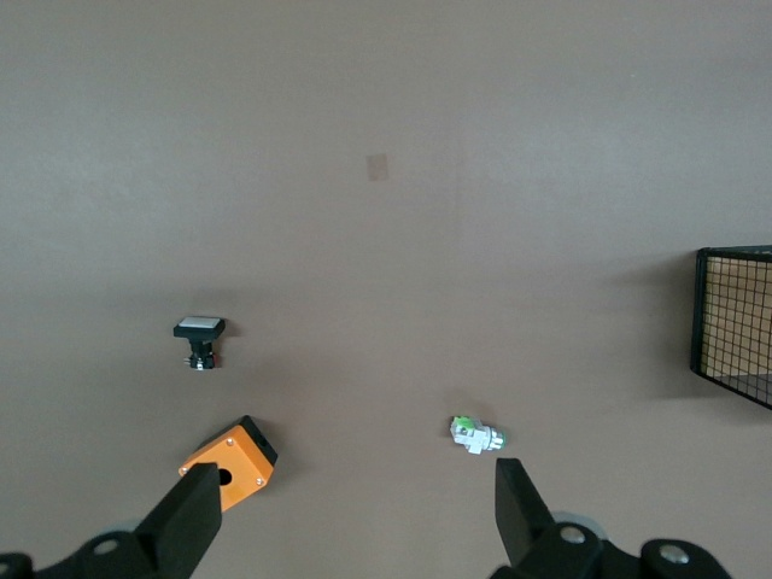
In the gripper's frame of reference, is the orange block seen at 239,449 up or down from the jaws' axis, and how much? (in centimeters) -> down 14.4
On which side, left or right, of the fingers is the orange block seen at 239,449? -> left
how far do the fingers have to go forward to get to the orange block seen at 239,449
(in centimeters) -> 35.0
